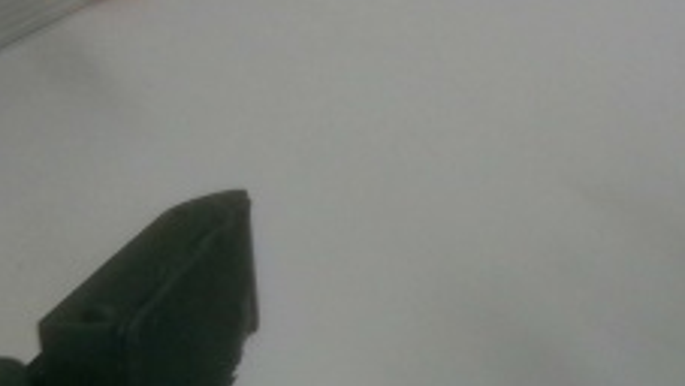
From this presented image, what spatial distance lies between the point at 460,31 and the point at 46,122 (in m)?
0.193

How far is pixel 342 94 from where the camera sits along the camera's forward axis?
293 millimetres

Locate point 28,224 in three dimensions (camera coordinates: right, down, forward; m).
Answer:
(-0.121, 0.012, 0.278)

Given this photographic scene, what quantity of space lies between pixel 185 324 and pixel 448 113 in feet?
0.701

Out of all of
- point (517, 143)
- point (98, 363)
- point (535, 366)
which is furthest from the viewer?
point (517, 143)

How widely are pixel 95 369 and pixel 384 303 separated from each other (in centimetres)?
16.2

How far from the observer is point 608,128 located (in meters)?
0.250

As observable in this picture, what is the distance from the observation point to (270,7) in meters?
0.345

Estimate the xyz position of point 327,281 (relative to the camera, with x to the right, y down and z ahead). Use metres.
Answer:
(-0.004, 0.031, 0.232)

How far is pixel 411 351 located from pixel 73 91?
0.213m

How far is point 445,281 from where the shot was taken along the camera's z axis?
22.2cm

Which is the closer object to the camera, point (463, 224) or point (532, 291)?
point (532, 291)

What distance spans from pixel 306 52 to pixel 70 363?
26.3cm

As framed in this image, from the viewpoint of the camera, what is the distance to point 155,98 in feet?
1.034

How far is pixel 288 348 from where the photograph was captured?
219mm

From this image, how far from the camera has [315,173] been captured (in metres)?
0.266

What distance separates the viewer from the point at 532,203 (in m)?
0.235

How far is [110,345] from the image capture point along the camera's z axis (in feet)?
0.212

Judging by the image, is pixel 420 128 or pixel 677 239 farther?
pixel 420 128

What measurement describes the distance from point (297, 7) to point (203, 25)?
0.048m

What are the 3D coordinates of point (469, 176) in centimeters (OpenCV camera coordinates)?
(4.9, -0.6, 24.9)

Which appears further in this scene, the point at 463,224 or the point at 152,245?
the point at 463,224

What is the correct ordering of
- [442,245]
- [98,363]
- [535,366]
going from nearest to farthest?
[98,363] → [535,366] → [442,245]
